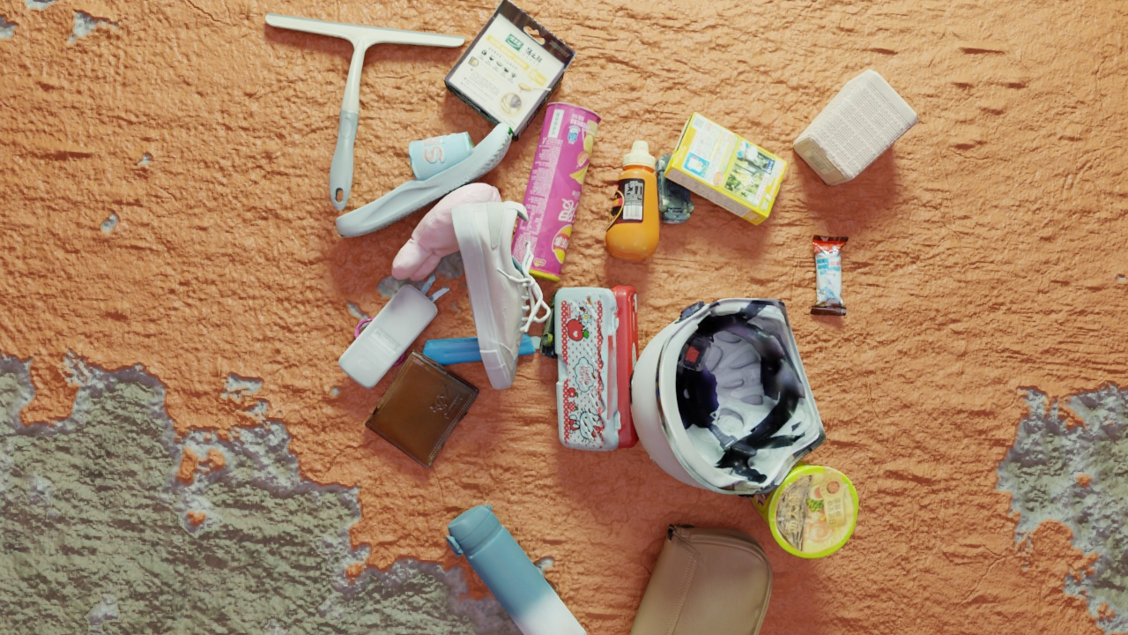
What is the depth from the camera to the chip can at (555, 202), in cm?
100.0
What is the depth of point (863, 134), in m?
0.968
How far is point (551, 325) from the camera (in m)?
1.002
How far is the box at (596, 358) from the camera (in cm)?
100.5
